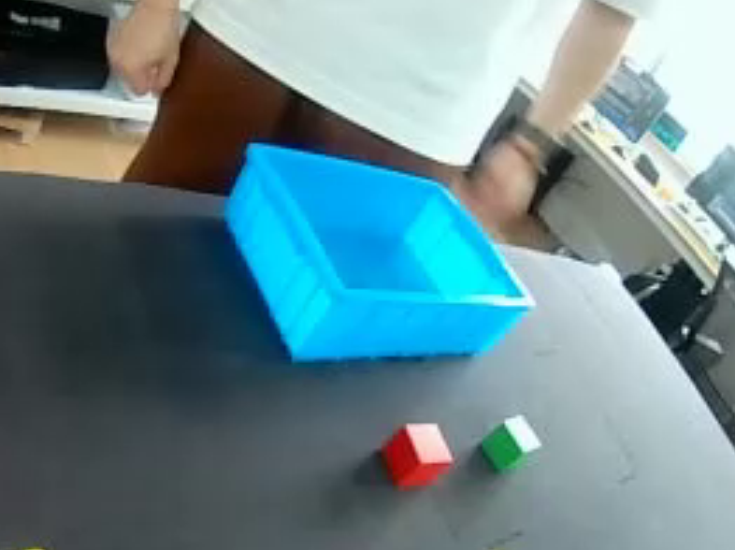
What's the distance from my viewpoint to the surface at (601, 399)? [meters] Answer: 0.618 metres
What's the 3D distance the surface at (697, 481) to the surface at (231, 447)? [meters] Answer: 0.604 metres
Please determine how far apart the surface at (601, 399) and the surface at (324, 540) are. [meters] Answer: 0.424 metres
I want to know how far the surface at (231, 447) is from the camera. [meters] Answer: 0.320 metres
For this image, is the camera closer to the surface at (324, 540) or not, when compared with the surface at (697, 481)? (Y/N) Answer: Y
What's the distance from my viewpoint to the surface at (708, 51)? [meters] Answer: 2.879 metres
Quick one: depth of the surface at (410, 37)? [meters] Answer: 0.579 metres
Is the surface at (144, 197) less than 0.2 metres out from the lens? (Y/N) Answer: N
